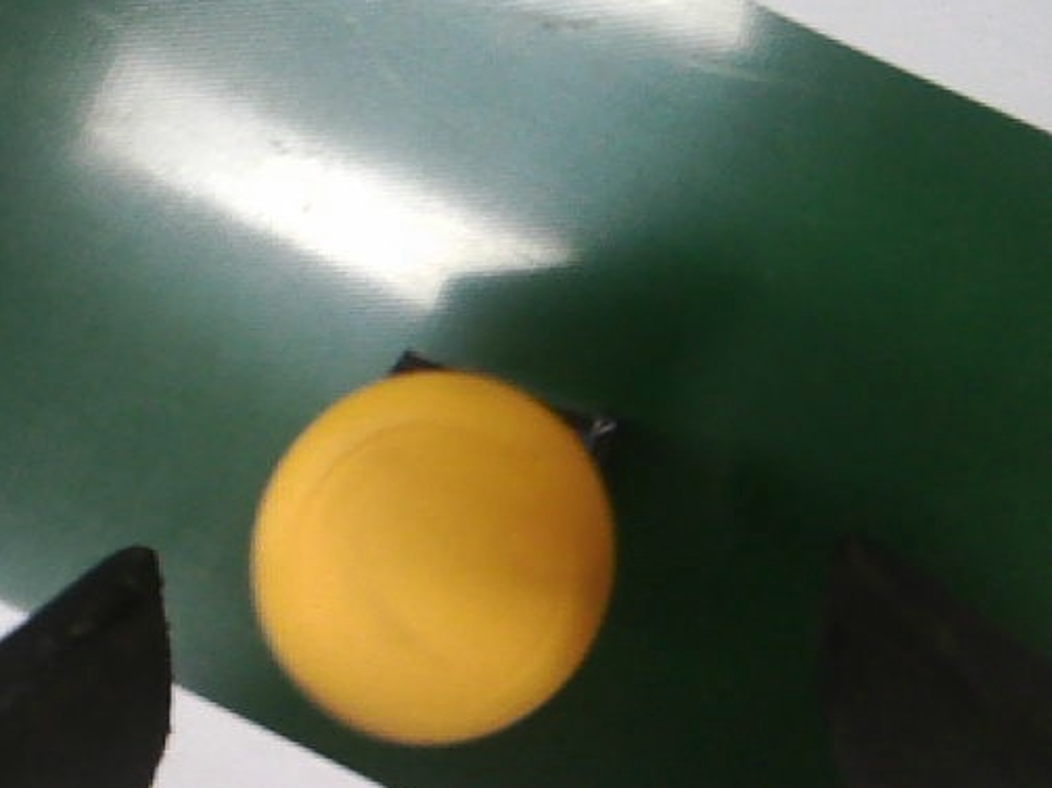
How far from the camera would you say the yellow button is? approx. 10.5 centimeters
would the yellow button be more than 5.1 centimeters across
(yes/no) no
